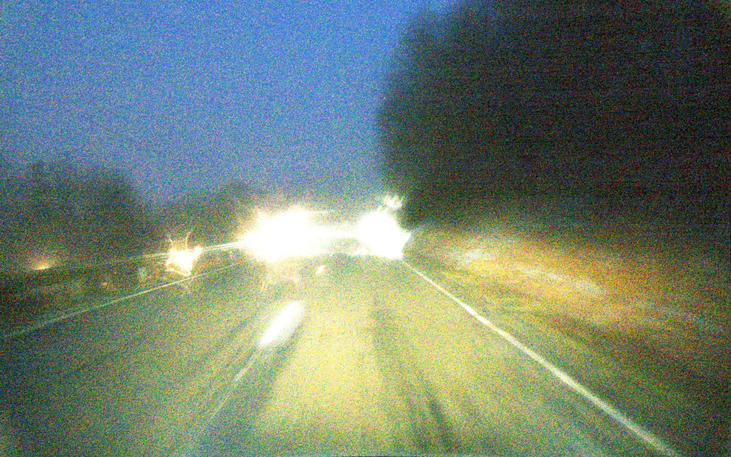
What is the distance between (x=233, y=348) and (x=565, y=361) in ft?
13.3

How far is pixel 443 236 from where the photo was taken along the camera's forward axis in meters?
36.6

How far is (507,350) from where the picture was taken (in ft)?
25.8

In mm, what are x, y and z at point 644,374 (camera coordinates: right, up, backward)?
(2651, -1387, -5984)

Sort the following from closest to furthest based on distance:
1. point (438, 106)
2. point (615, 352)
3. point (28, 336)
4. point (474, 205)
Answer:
point (615, 352), point (28, 336), point (438, 106), point (474, 205)

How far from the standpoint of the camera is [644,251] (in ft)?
37.1

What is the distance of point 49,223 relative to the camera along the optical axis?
2397 inches

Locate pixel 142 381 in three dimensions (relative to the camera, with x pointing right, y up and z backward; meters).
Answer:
(-2.27, -1.49, -6.11)

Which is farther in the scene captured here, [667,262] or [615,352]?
[667,262]

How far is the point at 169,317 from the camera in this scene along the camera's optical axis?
33.6ft

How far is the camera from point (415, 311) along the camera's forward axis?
1146 cm

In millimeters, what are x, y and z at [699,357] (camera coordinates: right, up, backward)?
(3588, -1379, -6723)

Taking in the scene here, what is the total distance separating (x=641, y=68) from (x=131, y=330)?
12.8 meters

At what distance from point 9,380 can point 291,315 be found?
5.21 meters

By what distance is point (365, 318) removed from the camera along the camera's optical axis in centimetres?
1037

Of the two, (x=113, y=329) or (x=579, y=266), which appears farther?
(x=579, y=266)

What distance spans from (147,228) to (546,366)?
77.8 m

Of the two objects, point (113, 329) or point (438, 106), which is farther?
point (438, 106)

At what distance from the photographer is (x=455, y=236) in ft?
103

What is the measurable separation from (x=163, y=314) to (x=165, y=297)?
251 centimetres

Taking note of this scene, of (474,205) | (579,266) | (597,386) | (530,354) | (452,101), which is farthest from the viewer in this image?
(474,205)

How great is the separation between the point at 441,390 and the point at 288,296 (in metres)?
7.99

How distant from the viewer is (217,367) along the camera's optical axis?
6694mm
